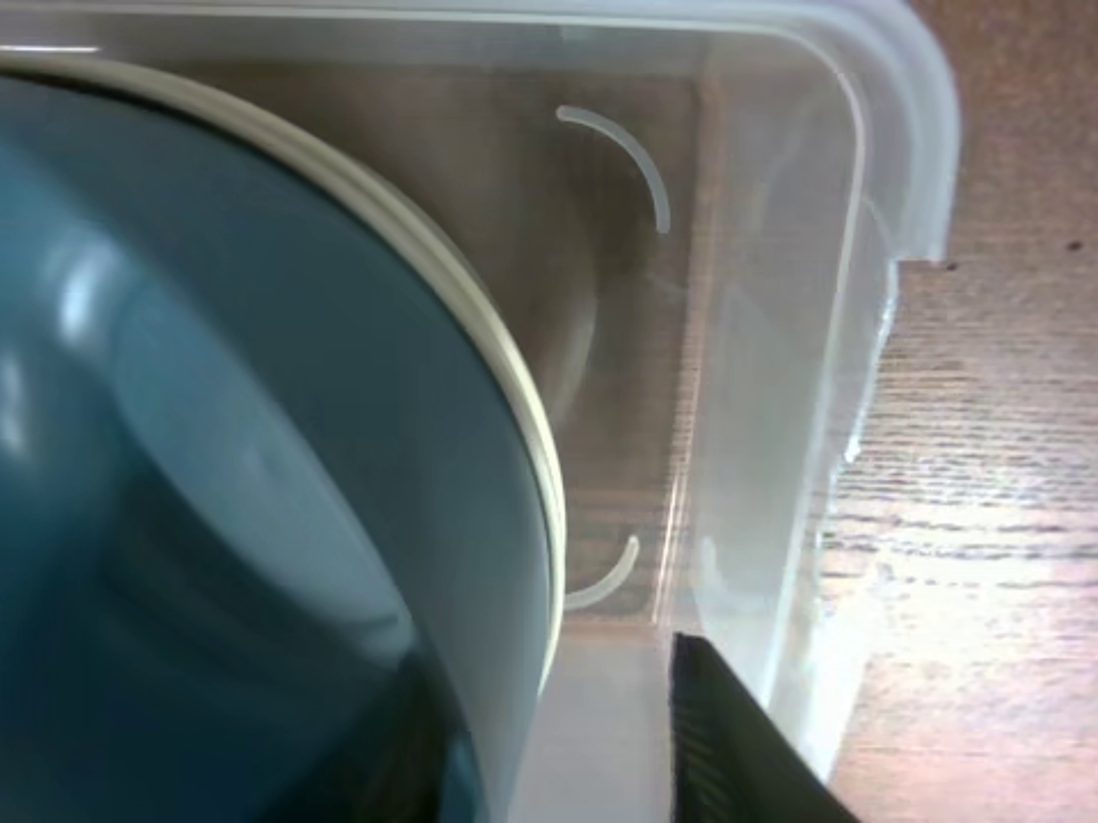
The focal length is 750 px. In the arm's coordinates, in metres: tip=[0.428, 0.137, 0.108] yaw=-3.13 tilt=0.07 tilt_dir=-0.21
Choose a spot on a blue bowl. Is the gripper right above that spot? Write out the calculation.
Blue bowl: at (202, 540)
Where the gripper would land: (568, 364)
Error right in the image ≈ -0.099 m
Error up in the image ≈ -0.045 m
Image right, in the arm's axes = (cos(yaw), sin(yaw)) = (cos(-3.13), sin(-3.13)) = (-1.000, -0.012)
Image up, in the arm's axes = (-sin(yaw), cos(yaw)) = (0.012, -1.000)
Move = error right * image right + error up * image up = -0.099 * (-1.000, -0.012) + (-0.045) * (0.012, -1.000) = (0.098, 0.046) m
Target = tip + move = (0.428, 0.137) + (0.098, 0.046) = (0.526, 0.183) m
Distance to move = sqrt(0.098^2 + 0.046^2) = 0.108 m
Lined up (within 0.02 m)? 0.108 >= 0.02, so no
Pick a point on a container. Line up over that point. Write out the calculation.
Container: at (781, 101)
Where the gripper would land: (568, 364)
Error right in the image ≈ 0.049 m
Error up in the image ≈ 0.066 m
Image right, in the arm's axes = (cos(yaw), sin(yaw)) = (cos(-3.13), sin(-3.13)) = (-1.000, -0.012)
Image up, in the arm's axes = (-sin(yaw), cos(yaw)) = (0.012, -1.000)
Move = error right * image right + error up * image up = 0.049 * (-1.000, -0.012) + 0.066 * (0.012, -1.000) = (-0.048, -0.067) m
Target = tip + move = (0.428, 0.137) + (-0.048, -0.067) = (0.380, 0.070) m
Distance to move = sqrt((-0.048)^2 + (-0.067)^2) = 0.082 m
Lined up already (within 0.02 m)? 0.082 >= 0.02, so no
